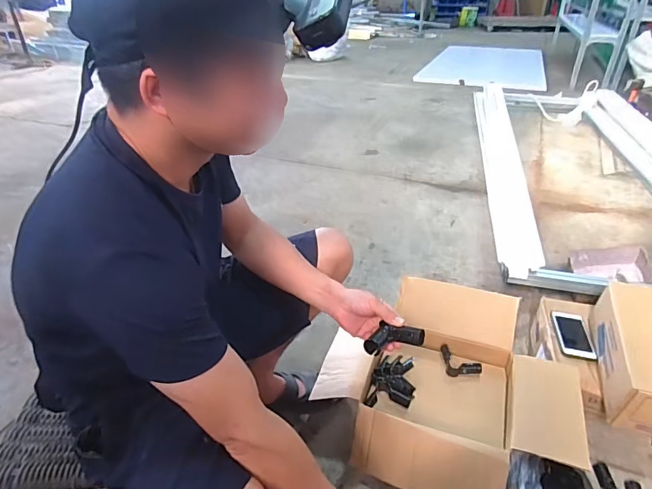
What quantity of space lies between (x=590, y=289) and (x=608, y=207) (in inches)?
35.03

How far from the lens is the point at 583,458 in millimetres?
807

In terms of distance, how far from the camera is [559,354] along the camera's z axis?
3.360 feet

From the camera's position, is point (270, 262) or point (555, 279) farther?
point (555, 279)

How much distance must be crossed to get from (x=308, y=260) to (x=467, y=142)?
1.911 m

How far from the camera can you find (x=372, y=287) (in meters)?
1.452

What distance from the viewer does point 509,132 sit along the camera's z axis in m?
2.256

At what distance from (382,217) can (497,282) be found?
0.561 m

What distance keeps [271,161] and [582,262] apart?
1589 millimetres

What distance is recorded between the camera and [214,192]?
71.7 cm

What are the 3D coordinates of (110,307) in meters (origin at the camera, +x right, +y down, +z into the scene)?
(-0.254, 0.074, 0.501)

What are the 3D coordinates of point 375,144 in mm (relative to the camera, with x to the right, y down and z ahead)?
(305, -615, 2610)

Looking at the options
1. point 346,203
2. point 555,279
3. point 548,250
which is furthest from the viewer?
point 346,203

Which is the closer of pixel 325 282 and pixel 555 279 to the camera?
pixel 325 282

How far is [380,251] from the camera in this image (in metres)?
1.627

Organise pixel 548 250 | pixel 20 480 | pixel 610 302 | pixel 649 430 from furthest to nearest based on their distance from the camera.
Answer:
pixel 548 250
pixel 610 302
pixel 649 430
pixel 20 480

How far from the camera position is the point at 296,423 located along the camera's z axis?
3.353 ft

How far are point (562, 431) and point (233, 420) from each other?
70.2cm

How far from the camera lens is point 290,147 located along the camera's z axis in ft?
8.071

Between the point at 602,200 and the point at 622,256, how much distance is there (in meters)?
0.748

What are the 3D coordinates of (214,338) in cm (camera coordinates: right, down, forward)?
(-14.9, 12.6, 57.0)

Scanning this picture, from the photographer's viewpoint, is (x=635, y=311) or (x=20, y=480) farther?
(x=635, y=311)

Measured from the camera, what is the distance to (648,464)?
91.7 cm
